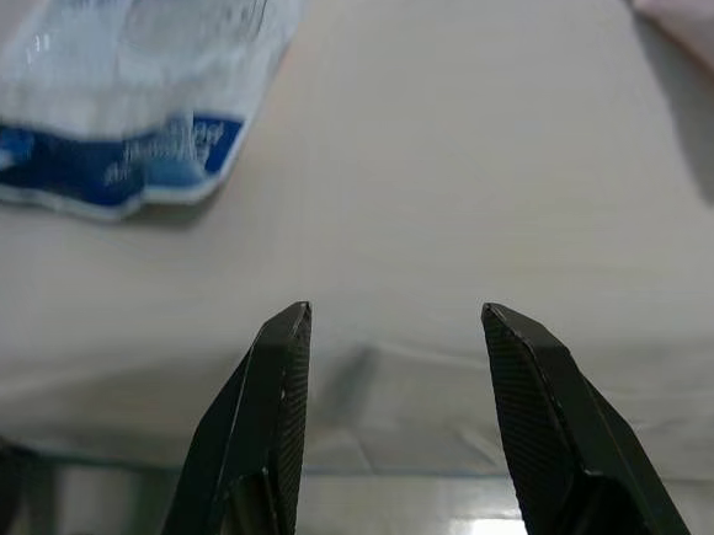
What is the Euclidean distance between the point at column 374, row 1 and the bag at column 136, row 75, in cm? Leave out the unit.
13.3

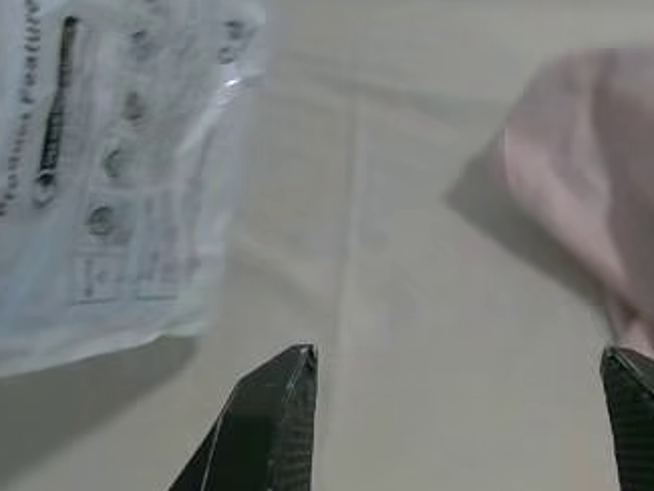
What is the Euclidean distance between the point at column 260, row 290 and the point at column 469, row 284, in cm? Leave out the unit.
12.7

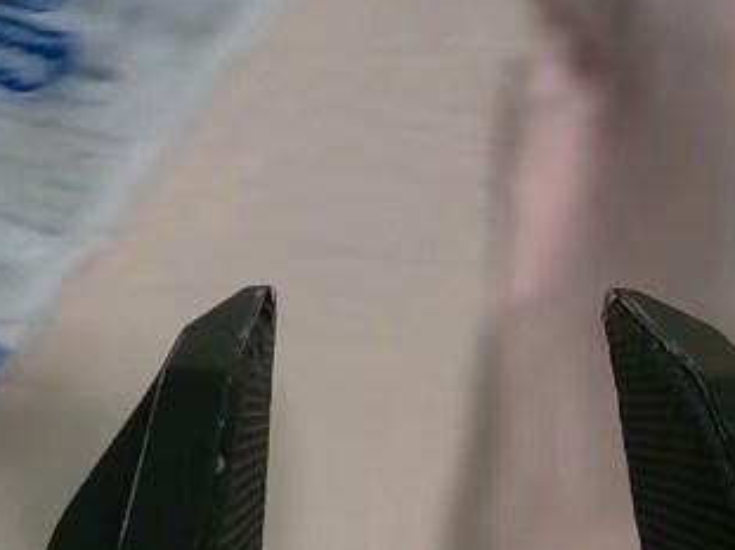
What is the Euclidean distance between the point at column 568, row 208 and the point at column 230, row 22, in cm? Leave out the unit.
19.8

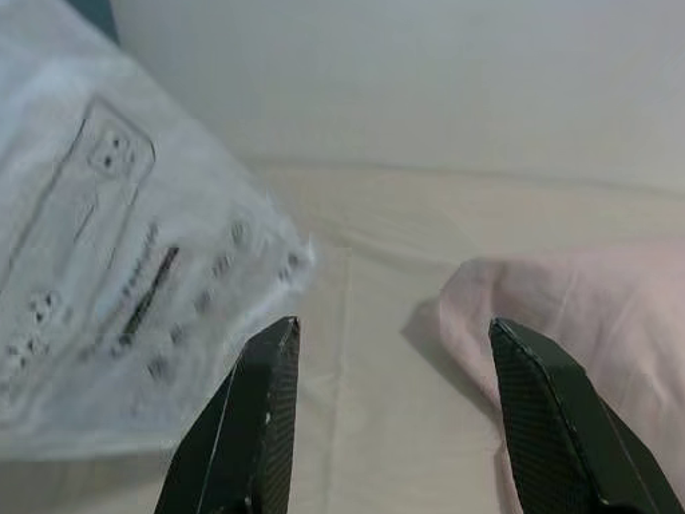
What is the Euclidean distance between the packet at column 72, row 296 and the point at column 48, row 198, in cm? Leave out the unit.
5.3

